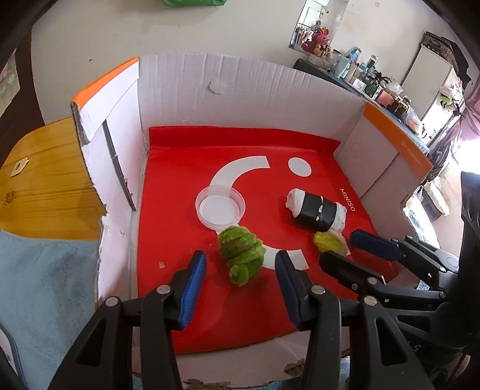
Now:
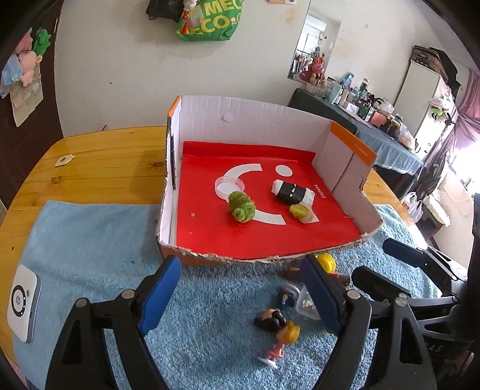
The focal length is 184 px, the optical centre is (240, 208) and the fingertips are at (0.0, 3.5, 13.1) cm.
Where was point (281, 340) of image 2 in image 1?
out of view
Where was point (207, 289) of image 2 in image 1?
out of view
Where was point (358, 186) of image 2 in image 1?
[400, 201]
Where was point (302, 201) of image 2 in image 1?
[332, 227]
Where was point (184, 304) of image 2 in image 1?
out of view
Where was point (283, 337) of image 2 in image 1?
out of view
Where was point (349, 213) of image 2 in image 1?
[382, 232]
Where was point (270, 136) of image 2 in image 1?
[280, 115]
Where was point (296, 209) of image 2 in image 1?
[324, 242]
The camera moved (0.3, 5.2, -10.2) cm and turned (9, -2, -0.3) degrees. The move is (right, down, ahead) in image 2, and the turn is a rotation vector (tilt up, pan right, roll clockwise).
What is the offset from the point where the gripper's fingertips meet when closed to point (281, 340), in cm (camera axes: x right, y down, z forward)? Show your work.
Same point in image 1: out of view, so can't triangulate
Estimated depth ≈ 13.1 cm
Right of the camera ≈ 3.6 cm
Down from the camera ≈ 11.9 cm
Offset = (right, down, depth) − fingertips = (3.6, 11.9, 13.1) − (0.0, 3.5, 13.1) = (3.6, 8.4, 0.0) cm
Between the fingers? no
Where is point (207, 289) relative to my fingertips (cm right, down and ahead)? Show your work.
Same point in image 1: out of view, so can't triangulate
Estimated depth ≈ 15.8 cm
Right of the camera ≈ -3.1 cm
Down from the camera ≈ 7.6 cm
Offset = (right, down, depth) − fingertips = (-3.1, 7.6, 15.8) − (0.0, 3.5, 13.1) = (-3.1, 4.1, 2.7) cm
Between the fingers? no
